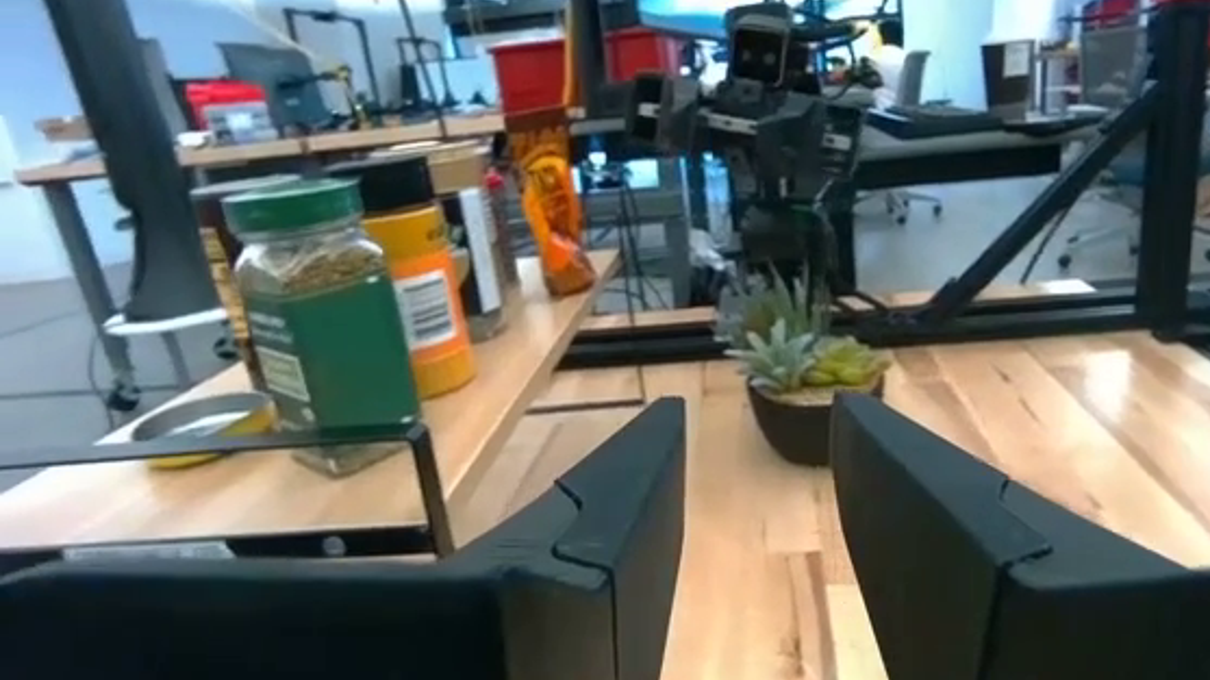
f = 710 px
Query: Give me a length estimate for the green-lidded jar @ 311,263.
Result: Around 92 mm long.
